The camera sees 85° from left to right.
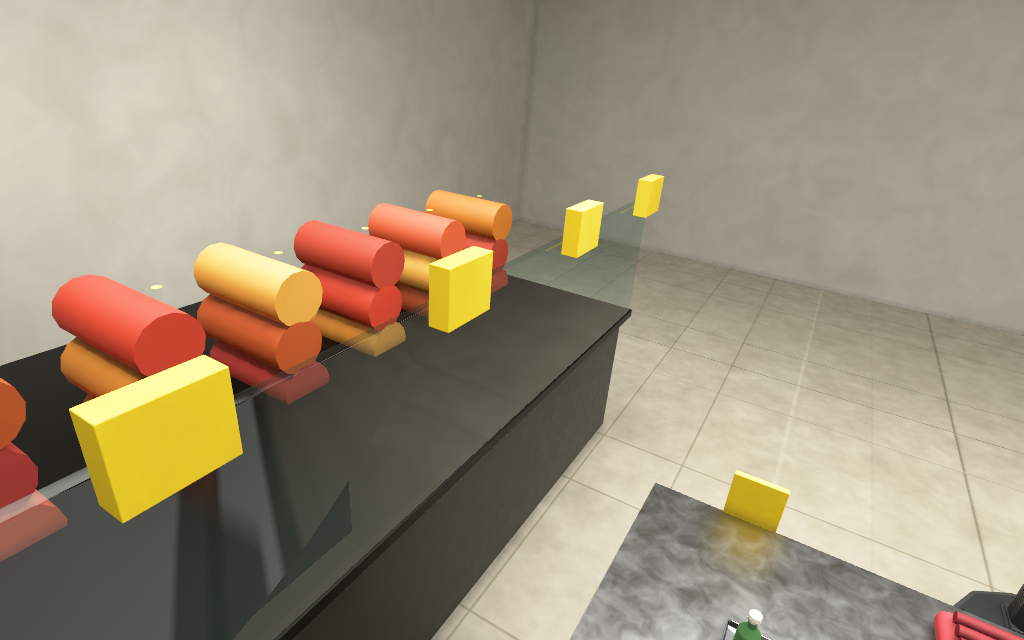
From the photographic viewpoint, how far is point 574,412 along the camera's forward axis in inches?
108.21

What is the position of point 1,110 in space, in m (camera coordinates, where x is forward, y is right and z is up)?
(2.615, -2.394, 0.982)

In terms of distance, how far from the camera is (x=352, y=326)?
238.7cm

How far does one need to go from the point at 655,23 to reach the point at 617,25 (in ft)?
1.334

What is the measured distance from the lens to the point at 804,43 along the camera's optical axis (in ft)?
16.684

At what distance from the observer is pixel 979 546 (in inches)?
103.20

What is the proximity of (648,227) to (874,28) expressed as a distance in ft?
8.733

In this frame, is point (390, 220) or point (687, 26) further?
point (687, 26)

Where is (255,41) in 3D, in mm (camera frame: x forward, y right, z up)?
(3576, -1645, 1786)

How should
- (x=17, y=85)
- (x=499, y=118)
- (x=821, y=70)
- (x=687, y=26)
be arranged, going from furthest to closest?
(x=499, y=118)
(x=687, y=26)
(x=821, y=70)
(x=17, y=85)

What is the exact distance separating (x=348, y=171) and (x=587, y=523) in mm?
3368

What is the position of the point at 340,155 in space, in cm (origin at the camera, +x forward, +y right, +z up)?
(443.0, -136.2, 130.7)

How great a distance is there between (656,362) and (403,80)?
10.426ft

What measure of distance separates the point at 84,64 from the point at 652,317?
4083 mm

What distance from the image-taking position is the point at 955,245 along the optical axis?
5.013 m

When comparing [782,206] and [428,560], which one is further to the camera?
[782,206]

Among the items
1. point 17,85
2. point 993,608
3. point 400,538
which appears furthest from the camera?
point 17,85

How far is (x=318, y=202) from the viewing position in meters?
4.371

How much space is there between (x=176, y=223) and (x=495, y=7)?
12.619 feet

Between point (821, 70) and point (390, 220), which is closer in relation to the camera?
point (390, 220)

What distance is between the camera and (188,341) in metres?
1.595

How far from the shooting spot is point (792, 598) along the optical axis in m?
1.236

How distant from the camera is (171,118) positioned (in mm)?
3269
